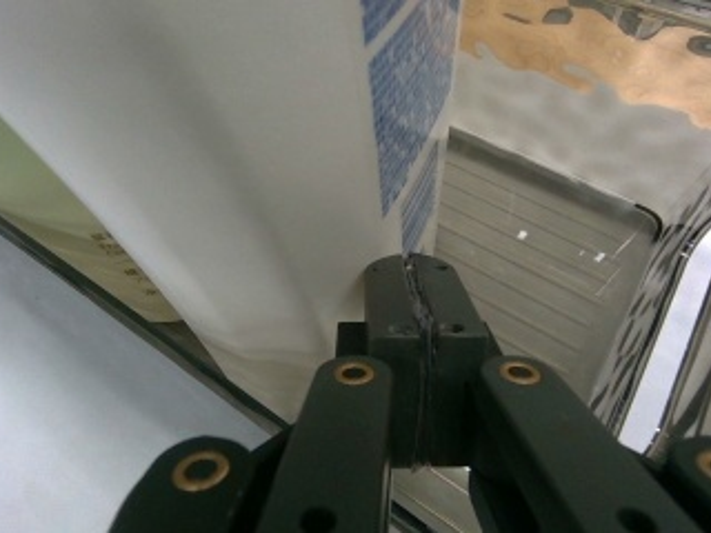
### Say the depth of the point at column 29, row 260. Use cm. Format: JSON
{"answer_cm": 19.8}

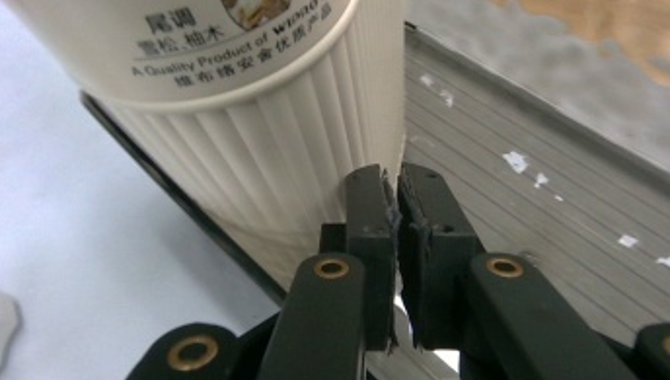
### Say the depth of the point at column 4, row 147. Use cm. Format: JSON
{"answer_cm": 22.2}

